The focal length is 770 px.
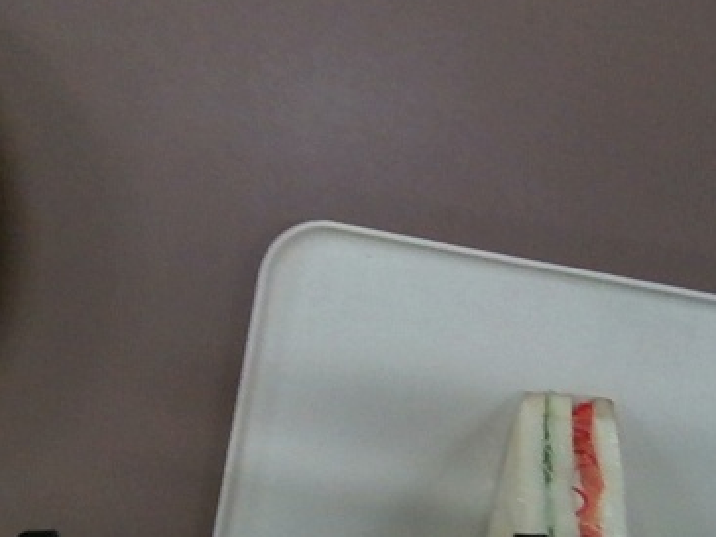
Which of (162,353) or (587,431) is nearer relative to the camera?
(587,431)

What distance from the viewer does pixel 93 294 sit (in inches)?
16.56

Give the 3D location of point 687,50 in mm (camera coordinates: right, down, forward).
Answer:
(169, -112, 397)

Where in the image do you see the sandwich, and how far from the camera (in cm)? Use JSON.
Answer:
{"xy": [565, 498], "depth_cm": 38.2}

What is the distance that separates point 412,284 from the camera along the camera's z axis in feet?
1.340

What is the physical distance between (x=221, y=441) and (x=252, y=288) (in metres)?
0.088

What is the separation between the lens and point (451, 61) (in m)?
0.404

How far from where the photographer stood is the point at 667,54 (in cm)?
39.7

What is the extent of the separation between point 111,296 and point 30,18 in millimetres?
156

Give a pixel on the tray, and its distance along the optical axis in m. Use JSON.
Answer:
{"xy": [364, 408], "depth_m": 0.413}

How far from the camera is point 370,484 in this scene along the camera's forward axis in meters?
0.415

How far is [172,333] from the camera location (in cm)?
41.9

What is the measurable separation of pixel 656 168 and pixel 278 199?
0.653 feet

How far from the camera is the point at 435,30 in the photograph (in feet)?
1.326

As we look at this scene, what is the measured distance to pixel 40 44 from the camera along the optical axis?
0.416 metres

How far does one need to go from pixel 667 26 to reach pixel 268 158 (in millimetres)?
218

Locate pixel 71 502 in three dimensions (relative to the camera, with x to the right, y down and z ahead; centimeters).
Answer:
(-16.3, 13.4, 42.7)
